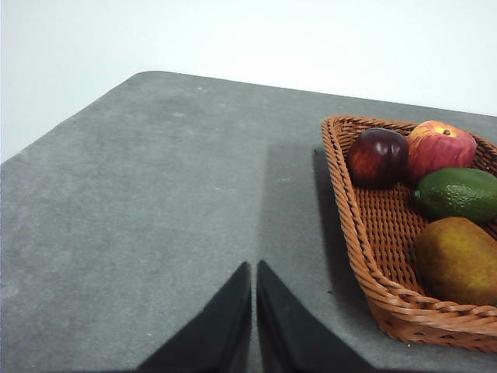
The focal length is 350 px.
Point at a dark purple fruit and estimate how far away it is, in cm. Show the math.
Position in the image: (377, 155)
Opposite edges: (377, 128), (377, 188)
Span in pixels = 188 - 128 = 60 px
Physical span ≈ 6.3 cm
Depth = focal length × physical span / span in pixels = 350 × 6.3 / 60 = 36.8 cm
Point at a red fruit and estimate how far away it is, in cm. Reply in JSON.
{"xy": [440, 146], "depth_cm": 35.9}
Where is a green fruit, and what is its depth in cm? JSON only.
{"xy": [457, 193], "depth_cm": 31.9}
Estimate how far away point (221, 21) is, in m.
0.656
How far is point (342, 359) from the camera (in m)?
0.069
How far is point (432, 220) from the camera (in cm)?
34.4
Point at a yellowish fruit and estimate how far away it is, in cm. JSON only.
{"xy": [457, 260], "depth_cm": 24.3}
